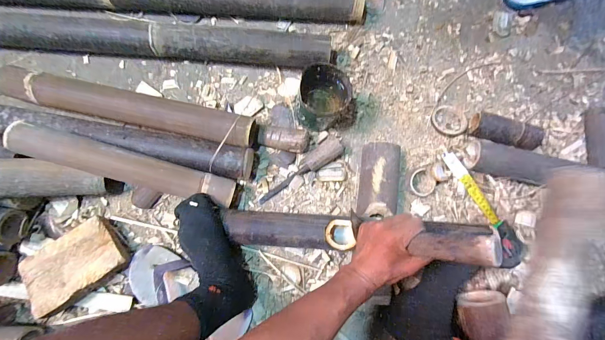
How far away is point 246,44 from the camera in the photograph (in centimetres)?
58.9

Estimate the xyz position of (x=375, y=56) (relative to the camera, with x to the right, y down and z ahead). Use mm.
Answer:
(167, -262, 663)

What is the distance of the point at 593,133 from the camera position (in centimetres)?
62.7

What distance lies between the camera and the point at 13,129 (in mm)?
463

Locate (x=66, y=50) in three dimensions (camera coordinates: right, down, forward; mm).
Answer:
(-509, -259, 623)

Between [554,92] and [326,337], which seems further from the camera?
[554,92]

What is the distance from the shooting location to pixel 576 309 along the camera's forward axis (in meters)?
0.254

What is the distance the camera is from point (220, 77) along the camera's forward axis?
0.650m

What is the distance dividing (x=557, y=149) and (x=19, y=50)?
3.900 feet

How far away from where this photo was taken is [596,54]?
0.674 m

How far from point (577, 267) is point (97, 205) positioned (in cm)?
75.4

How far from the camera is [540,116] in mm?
645

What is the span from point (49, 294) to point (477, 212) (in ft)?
2.715

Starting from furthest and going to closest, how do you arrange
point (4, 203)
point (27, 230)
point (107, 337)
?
point (27, 230), point (4, 203), point (107, 337)

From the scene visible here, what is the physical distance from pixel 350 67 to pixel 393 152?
0.228m

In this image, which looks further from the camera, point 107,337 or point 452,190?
point 452,190

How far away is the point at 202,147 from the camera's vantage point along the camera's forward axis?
21.90 inches

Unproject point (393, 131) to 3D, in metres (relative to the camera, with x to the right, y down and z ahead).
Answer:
(0.200, -0.086, 0.636)

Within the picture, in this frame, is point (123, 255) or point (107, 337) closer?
point (107, 337)

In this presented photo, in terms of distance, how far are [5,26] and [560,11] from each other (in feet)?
4.057

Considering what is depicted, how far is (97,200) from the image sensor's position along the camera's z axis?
600 mm

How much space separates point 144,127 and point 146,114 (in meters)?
0.034

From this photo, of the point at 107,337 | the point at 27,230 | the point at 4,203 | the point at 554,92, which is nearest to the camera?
the point at 107,337
